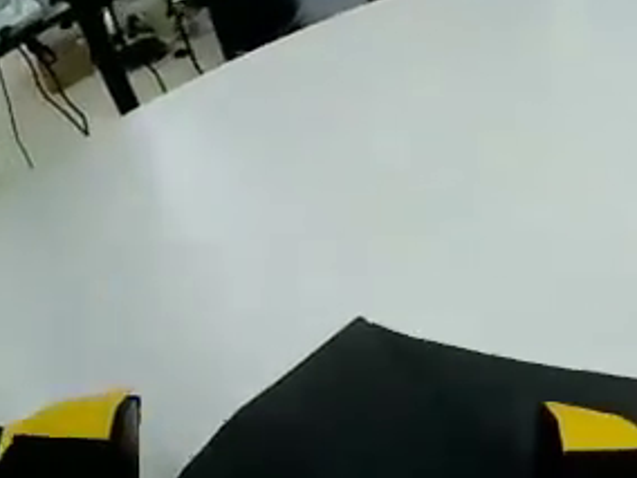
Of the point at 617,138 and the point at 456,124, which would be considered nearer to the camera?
the point at 617,138

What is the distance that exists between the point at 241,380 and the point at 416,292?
0.265 ft

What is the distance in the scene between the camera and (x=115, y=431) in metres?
0.093

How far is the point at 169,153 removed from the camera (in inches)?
13.27

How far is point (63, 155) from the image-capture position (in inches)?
15.38

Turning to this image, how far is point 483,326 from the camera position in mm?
176

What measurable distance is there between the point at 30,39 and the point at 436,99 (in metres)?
0.436

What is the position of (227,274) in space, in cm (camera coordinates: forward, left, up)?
(23.0, 4.4, -1.8)

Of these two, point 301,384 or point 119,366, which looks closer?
point 301,384

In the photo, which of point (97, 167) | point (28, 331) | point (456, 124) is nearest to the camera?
point (28, 331)

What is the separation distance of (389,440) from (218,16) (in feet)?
8.956

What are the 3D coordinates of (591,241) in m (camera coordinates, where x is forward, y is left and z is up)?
(0.190, -0.124, -0.004)

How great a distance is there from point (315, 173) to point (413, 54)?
0.558 ft

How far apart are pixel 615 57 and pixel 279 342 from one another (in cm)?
33.3

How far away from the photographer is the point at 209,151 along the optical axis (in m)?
0.325

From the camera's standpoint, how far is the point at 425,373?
0.532 ft

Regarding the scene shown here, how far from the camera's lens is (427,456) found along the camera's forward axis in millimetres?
138

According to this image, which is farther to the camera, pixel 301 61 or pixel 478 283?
pixel 301 61

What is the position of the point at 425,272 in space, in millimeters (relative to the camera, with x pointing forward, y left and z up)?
(204, -46, -15)

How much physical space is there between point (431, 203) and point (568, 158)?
0.085 metres

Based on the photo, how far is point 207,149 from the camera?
328 millimetres

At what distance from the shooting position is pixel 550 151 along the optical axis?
241 millimetres

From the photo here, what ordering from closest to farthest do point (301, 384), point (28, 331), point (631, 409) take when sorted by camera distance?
1. point (631, 409)
2. point (301, 384)
3. point (28, 331)
